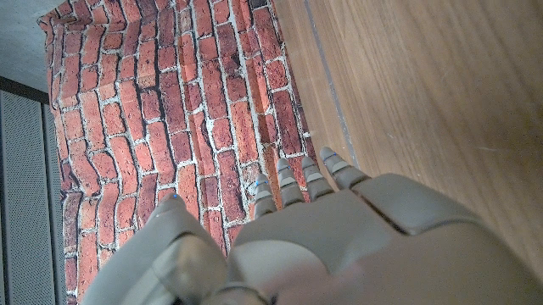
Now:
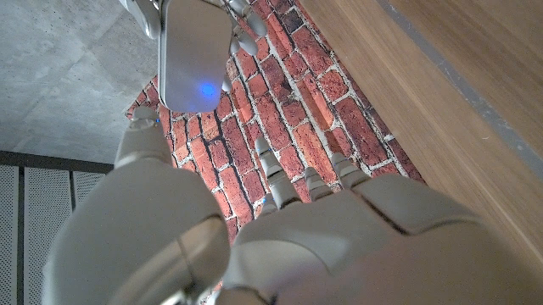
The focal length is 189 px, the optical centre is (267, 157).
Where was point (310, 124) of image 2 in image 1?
[247, 103]
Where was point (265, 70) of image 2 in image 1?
[220, 36]
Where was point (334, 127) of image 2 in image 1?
[268, 113]
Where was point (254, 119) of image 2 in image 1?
[197, 81]
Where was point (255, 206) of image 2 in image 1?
[179, 166]
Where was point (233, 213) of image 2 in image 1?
[155, 169]
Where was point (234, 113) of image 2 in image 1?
[177, 68]
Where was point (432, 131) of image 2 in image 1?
[325, 136]
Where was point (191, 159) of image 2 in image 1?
[117, 102]
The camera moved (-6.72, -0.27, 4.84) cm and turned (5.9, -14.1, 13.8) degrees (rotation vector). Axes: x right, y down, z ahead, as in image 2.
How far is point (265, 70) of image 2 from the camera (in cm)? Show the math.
Same point in image 1: (220, 36)
Lens distortion: small, but non-square pixels can throw off triangulation
Estimated depth: about 66.2 cm
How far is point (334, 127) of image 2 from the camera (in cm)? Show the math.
Same point in image 1: (268, 113)
Lens distortion: small
With the camera's turn undone = (268, 113) rotated by (-5.9, 14.1, -13.8) degrees = (306, 128)
Parallax in x = 306 - 334 = -28 px
Pixels from centre = 306 - 267 = 39 px
Depth = (focal length * move right - pixels from centre * move ahead) / parallax = (189 * (-6.72) - 39 * 4.84) / (-28) = (-1270.08 - 188.76) / (-28) = -1458.84 / (-28) = 52.1 cm
